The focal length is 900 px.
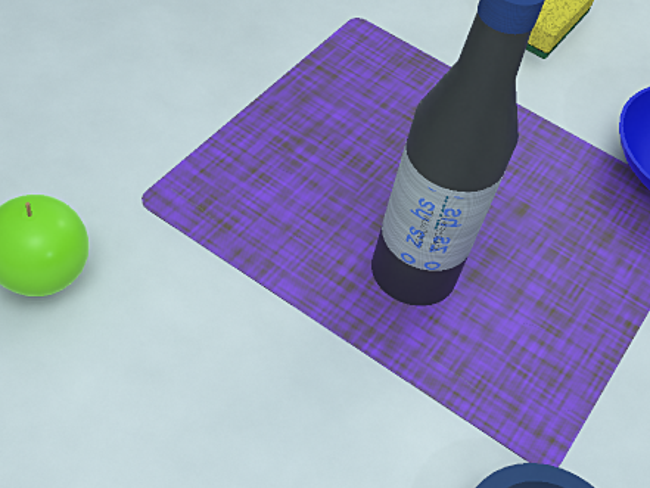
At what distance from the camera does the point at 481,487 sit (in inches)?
19.68

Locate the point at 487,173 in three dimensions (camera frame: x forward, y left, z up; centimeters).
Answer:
(50.1, -9.0, 3.9)

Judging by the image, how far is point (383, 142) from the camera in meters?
0.690

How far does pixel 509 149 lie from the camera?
49.9 cm

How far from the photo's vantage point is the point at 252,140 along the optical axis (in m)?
0.673

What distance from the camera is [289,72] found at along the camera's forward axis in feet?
2.376

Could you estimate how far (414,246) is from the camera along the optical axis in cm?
55.5

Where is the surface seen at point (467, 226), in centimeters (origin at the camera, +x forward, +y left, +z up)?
(53.9, -8.6, 1.0)

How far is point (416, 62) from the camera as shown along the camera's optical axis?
2.471ft

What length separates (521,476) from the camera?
507mm

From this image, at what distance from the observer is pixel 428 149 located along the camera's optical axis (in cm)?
49.9

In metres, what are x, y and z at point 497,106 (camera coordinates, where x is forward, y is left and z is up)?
(0.476, -0.091, 0.072)
